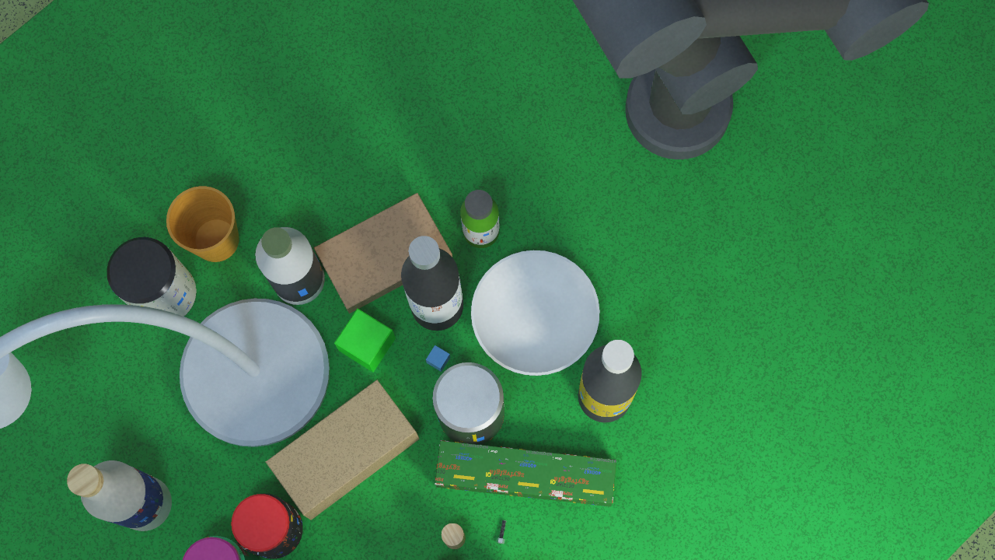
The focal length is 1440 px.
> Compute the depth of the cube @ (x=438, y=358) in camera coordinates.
5.3 ft
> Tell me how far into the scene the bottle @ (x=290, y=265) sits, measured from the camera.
5.0 ft
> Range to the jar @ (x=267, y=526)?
4.9 ft
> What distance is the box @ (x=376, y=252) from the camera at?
5.3 ft
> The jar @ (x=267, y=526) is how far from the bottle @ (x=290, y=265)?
0.9 ft
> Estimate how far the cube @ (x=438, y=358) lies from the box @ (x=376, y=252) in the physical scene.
0.5 ft
